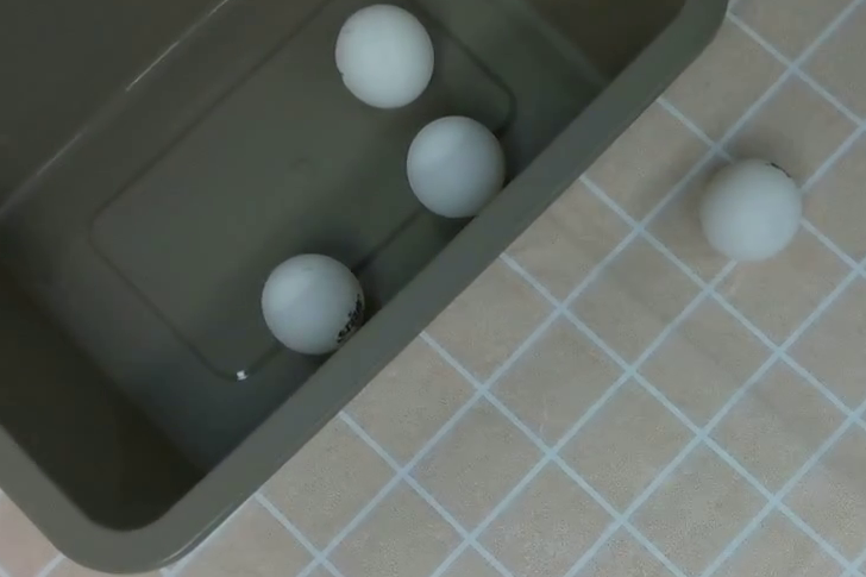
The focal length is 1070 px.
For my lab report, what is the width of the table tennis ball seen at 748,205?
About 40 mm.
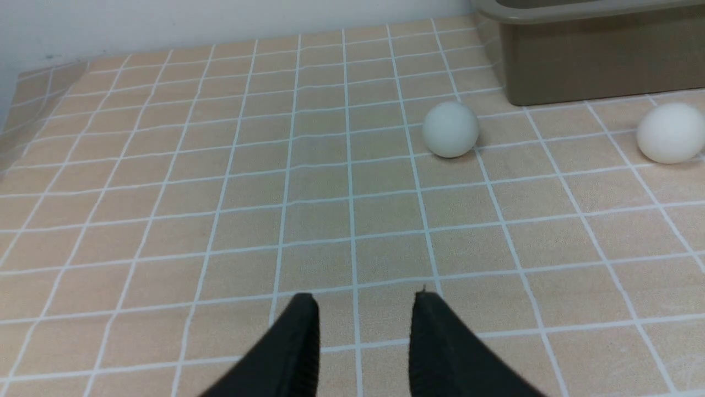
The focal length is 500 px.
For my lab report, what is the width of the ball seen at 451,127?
About 40 mm.
